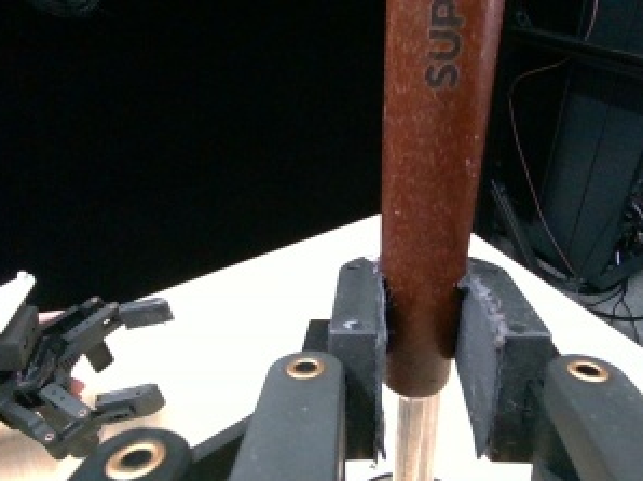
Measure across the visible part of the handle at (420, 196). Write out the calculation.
True size: about 1.7 cm
Edges: (383, 194), (475, 199)
Size in the image = sqrt((475 - 383)^2 + (199 - 194)^2) = 92 px
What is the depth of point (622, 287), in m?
1.50
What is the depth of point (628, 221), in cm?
136.9
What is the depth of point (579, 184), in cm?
135.1
